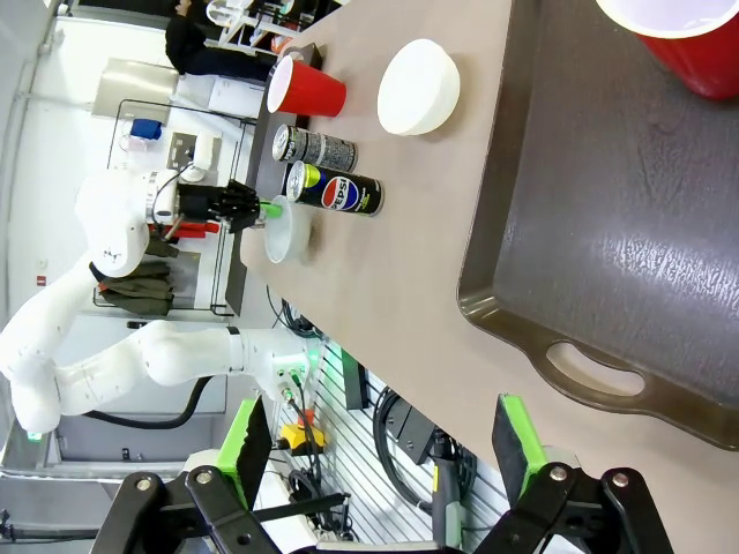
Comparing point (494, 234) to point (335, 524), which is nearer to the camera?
point (494, 234)

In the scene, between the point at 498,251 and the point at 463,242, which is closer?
the point at 498,251

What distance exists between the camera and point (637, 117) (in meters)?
0.248

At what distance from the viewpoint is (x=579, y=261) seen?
0.296 metres

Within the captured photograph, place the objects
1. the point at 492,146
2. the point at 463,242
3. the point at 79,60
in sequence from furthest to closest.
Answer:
the point at 79,60 → the point at 463,242 → the point at 492,146

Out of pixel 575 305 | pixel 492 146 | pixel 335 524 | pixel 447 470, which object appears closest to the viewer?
pixel 575 305

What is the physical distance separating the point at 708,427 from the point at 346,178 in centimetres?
44.7

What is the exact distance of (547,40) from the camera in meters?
0.315

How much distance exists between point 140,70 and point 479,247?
4453mm

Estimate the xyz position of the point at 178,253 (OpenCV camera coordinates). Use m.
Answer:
(-2.089, -0.351, 4.221)

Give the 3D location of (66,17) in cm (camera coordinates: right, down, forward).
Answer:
(-309.1, -272.2, 277.2)

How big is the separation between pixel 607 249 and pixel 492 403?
6.77 inches

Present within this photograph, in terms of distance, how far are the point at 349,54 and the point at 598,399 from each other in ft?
2.130

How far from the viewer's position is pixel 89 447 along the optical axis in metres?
3.558

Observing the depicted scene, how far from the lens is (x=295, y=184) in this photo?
1.591 feet

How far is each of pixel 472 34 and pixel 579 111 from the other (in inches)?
7.33

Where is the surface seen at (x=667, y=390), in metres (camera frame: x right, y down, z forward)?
(0.197, 0.070, 0.222)

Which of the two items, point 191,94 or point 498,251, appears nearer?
point 498,251

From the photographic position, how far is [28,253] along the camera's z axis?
330.2cm

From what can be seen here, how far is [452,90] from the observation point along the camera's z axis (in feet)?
1.282

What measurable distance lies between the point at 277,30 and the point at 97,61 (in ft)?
6.513

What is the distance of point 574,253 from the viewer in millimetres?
299

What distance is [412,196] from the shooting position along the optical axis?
1.575 feet
